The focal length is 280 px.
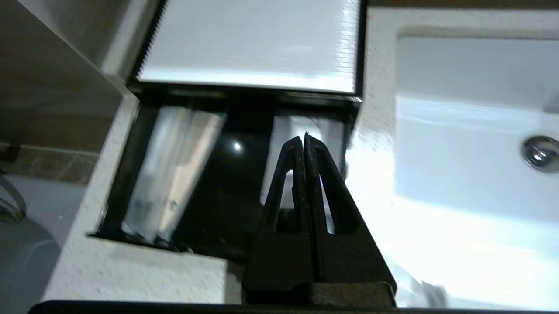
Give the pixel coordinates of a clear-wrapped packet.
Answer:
[170, 174]

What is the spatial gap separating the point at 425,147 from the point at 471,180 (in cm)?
7.6

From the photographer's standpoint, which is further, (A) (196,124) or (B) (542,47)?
(B) (542,47)

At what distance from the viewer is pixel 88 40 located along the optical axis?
0.927ft

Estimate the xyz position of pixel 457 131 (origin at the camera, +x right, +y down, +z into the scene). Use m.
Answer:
(0.267, -0.044, 0.422)

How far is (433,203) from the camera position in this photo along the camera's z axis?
0.398 meters

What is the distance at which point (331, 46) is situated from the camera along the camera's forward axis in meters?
0.250

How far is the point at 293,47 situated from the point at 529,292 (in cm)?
39.3

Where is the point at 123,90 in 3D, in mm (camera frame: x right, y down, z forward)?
(-183, -83, 333)

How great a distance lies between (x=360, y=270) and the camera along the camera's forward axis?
7.5 centimetres

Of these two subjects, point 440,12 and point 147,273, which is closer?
point 147,273

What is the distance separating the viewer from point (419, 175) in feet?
1.349

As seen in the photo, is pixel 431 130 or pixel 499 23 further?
pixel 431 130

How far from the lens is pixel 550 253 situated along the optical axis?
349 millimetres

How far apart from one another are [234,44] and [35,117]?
41.1cm

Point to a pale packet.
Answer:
(301, 131)

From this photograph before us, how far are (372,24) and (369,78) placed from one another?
0.265ft

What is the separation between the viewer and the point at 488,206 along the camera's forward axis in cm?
38.4

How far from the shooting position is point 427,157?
1.367 ft
